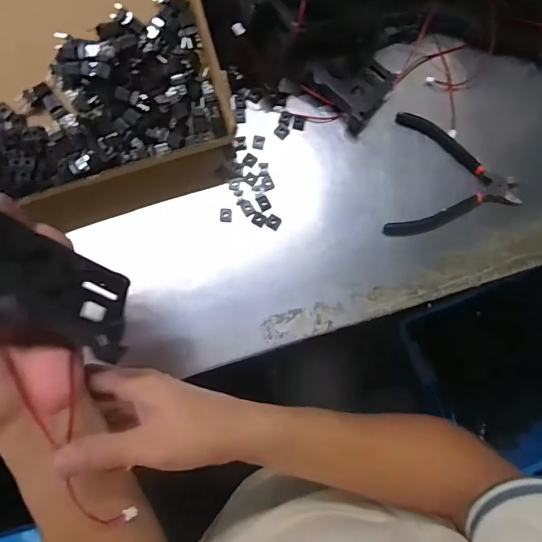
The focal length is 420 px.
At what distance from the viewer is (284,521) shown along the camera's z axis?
388mm

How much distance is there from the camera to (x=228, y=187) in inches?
16.69

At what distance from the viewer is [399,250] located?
415 mm

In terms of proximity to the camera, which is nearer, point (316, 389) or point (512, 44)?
point (512, 44)

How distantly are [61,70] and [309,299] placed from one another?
32.2cm

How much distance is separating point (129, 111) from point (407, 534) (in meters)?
0.441

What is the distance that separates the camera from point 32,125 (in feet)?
1.325

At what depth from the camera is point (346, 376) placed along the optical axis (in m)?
0.887

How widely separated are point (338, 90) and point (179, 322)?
0.929ft

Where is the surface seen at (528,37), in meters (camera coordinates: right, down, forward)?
(0.277, -0.250, 0.448)

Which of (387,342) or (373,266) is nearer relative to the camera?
(373,266)

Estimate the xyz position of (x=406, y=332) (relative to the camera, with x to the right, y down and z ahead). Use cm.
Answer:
(27.9, 12.6, 85.3)

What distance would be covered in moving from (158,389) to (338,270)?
211 millimetres

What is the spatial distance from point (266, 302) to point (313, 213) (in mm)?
101

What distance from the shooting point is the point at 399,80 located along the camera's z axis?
45.2 centimetres

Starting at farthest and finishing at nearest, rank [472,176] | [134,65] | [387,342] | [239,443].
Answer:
[387,342] → [472,176] → [134,65] → [239,443]

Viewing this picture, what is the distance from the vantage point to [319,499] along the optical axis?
0.400 m

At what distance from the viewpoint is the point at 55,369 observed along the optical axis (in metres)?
0.255

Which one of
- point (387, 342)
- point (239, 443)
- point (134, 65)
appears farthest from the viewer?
point (387, 342)

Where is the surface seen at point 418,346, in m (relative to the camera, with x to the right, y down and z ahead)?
(0.316, 0.160, 0.884)

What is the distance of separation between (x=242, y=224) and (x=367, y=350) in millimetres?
554

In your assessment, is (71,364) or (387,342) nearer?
(71,364)

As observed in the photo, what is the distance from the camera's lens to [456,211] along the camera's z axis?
0.417m
